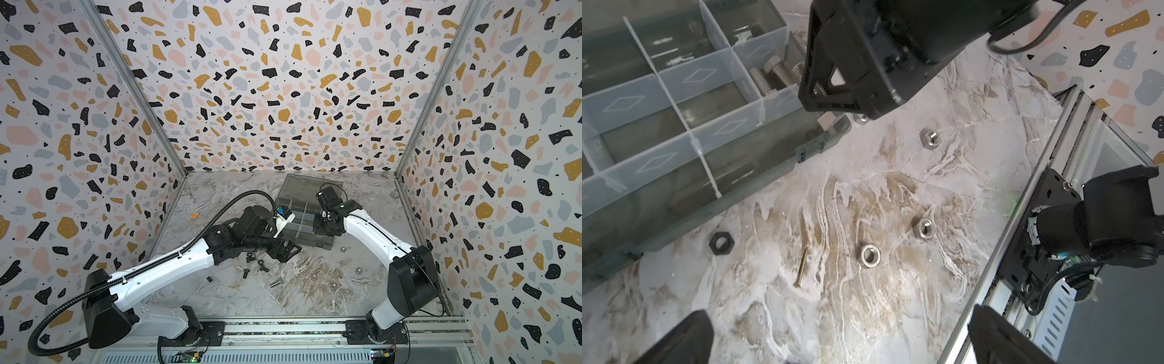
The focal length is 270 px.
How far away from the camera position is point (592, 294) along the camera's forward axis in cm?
21.5

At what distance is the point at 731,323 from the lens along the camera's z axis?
252mm

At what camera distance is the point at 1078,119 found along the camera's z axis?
0.541 m

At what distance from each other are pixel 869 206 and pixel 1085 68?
501mm

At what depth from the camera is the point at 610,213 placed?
0.764 feet

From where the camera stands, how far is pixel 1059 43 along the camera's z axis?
540mm

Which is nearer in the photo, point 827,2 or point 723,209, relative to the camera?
point 827,2

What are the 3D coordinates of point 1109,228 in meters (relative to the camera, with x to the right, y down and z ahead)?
(0.251, 0.045, 0.325)

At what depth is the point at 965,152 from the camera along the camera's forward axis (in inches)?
16.50

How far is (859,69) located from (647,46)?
29.5 centimetres

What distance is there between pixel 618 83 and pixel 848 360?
366 millimetres

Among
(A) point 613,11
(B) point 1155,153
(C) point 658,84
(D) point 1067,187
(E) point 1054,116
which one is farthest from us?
(B) point 1155,153

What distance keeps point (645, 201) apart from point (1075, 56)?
0.705m

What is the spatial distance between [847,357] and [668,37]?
37.9 cm

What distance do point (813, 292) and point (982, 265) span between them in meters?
0.223

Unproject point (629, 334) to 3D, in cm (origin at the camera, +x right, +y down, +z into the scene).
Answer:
(-21.3, 12.4, 21.9)

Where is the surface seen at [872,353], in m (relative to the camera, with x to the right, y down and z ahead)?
(-0.003, 0.168, 0.295)

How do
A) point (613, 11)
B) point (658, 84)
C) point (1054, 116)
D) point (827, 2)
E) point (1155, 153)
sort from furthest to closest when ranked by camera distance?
point (1155, 153)
point (1054, 116)
point (613, 11)
point (658, 84)
point (827, 2)

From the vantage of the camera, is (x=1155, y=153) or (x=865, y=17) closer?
(x=865, y=17)

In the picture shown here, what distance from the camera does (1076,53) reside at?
1.755 feet

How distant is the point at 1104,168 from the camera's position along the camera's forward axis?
0.526 m

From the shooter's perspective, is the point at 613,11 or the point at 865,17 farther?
the point at 613,11

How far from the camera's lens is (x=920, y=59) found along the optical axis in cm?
13.7
